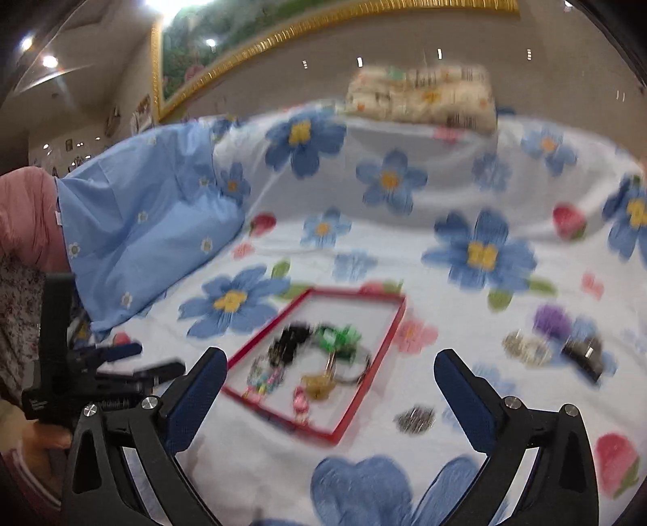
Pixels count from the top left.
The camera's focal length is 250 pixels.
Q: Tell me how far into the scene the spot at (360, 190) sits, measured from the camera. Measure in cm. Just the number.
A: 62.6
Q: Tell me how far into the scene the spot at (353, 227) sits, measured from the camera. Measure in cm. Just the number.
A: 66.1
Q: Tell me how far into the scene the spot at (513, 235) sits, measured from the camera. Measure in cm. Just the number.
A: 49.1
Q: Tell me how far into the scene the spot at (316, 432) sits, measured from the camera. Measure in cm. Just the number.
A: 23.1
Q: Tell me how far into the scene the spot at (117, 331) sits, measured from the camera. Measure in cm. Just the number.
A: 45.8
